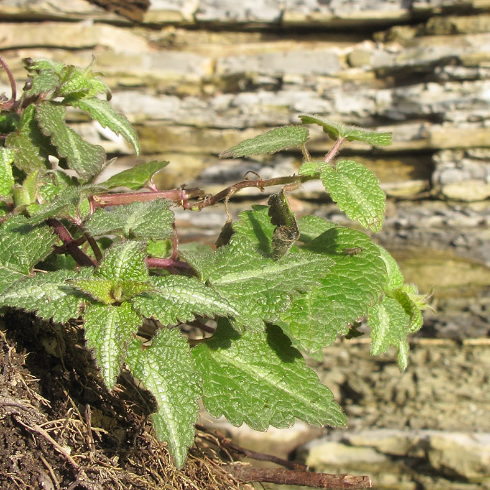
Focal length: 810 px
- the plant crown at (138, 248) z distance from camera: 10.9 inches
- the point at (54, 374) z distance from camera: 12.0 inches
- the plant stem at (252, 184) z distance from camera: 11.9 inches
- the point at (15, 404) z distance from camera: 10.9 inches
